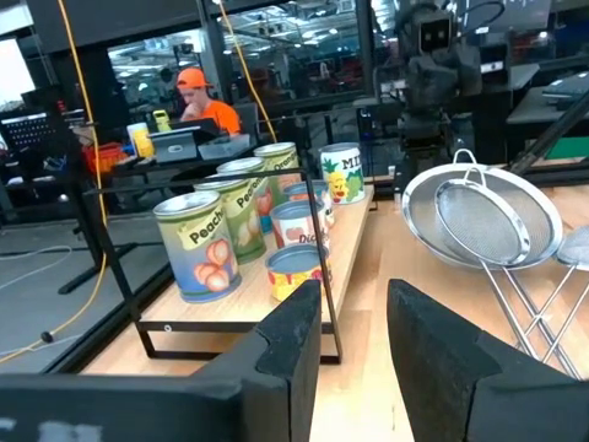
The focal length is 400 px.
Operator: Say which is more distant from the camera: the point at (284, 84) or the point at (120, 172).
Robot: point at (284, 84)
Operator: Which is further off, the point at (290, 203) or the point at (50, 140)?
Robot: point at (50, 140)
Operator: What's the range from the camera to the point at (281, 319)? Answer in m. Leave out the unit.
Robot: 0.08
